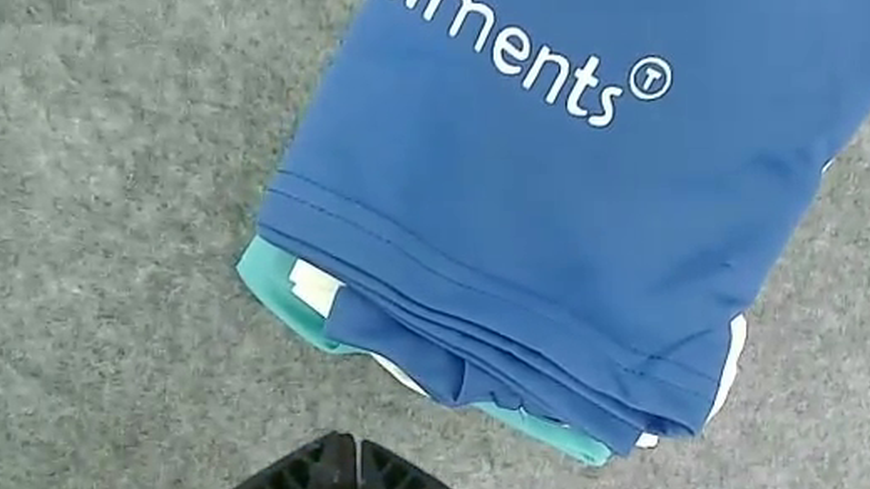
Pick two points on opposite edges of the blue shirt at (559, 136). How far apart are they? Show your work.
True span ~ 14.6 cm
Edges: (348, 31), (782, 248)
Span in the image = sqrt((782 - 348)**2 + (248 - 31)**2) = 485 px
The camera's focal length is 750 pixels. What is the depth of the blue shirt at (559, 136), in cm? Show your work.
Distance from the camera = focal length * true span / span in the image = 750 * 14.6 / 485 = 22.6 cm
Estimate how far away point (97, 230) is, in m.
0.247
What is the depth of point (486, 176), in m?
0.225
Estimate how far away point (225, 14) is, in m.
0.245
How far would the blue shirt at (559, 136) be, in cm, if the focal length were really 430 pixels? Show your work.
Distance from the camera = focal length * true span / span in the image = 430 * 14.6 / 485 = 12.9 cm
